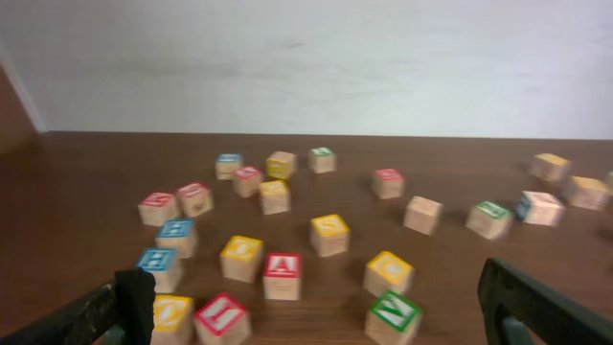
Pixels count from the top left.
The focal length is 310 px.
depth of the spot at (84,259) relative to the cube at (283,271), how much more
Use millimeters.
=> 51mm
